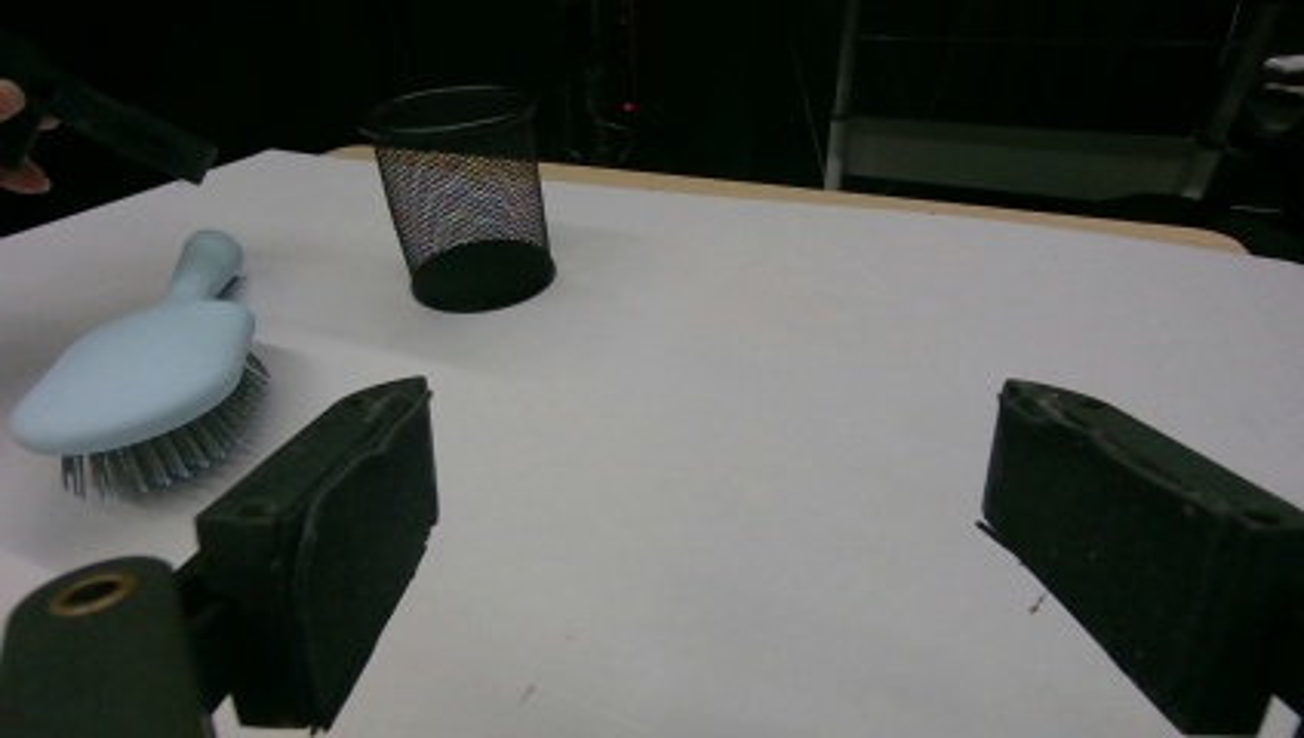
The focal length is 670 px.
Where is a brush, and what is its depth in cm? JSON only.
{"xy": [136, 407], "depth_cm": 22.7}
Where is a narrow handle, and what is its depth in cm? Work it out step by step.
Location: (210, 262)
Opposite edges: (179, 259), (227, 279)
Size in pixels = sqrt((227 - 179)^2 + (279 - 259)^2) = 52 px
True size: about 2.9 cm
Depth = focal length * true size / size in pixels = 670 * 2.9 / 52 = 37.4 cm
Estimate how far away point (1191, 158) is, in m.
1.395
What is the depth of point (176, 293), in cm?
36.7
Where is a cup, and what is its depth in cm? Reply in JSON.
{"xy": [450, 133], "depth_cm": 30.5}
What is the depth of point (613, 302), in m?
0.362
